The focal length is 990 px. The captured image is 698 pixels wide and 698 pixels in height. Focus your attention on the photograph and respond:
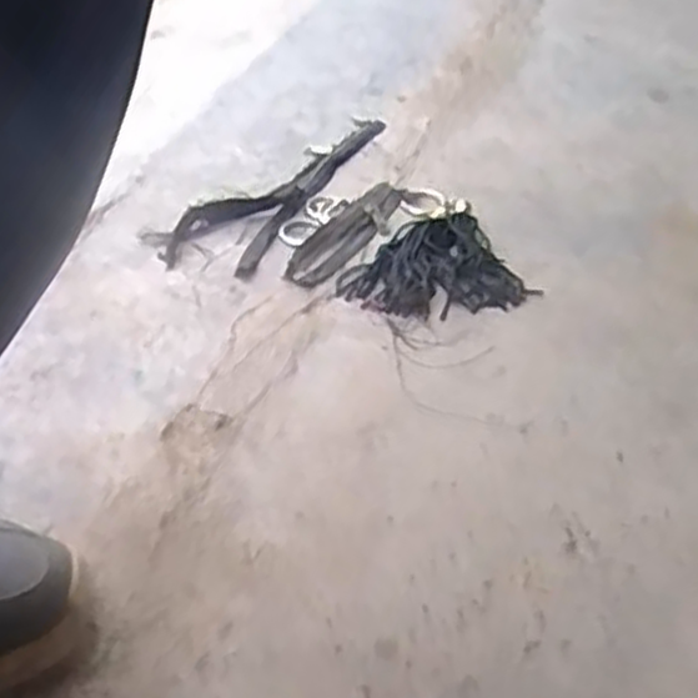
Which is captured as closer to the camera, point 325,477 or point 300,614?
point 300,614

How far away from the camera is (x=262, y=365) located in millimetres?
720

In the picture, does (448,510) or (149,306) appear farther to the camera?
(149,306)

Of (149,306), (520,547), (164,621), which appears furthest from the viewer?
(149,306)

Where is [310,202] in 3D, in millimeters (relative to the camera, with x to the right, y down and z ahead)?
(-35, -132, 901)

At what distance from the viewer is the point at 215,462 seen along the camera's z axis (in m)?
0.642

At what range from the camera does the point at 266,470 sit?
0.643 m

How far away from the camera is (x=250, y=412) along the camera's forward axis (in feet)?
2.223

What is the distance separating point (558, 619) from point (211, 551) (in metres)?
0.204

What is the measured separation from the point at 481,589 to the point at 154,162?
1.894 feet

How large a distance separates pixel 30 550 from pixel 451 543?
0.246 metres

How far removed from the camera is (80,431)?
0.668 meters

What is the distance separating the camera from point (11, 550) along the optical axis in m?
0.518

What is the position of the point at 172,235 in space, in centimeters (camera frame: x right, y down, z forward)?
(-15.0, -9.6, 85.0)

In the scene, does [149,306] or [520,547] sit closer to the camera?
[520,547]

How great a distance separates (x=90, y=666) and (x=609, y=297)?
0.567 metres

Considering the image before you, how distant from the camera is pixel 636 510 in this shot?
2.046 feet

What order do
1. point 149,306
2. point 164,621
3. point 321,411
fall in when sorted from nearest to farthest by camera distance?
point 164,621
point 321,411
point 149,306

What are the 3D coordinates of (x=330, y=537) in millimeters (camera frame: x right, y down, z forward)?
(-12, 116, 604)

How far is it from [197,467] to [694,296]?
0.528 meters

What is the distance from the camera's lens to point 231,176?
3.098 feet

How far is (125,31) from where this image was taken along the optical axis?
0.334m

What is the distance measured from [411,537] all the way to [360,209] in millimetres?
379
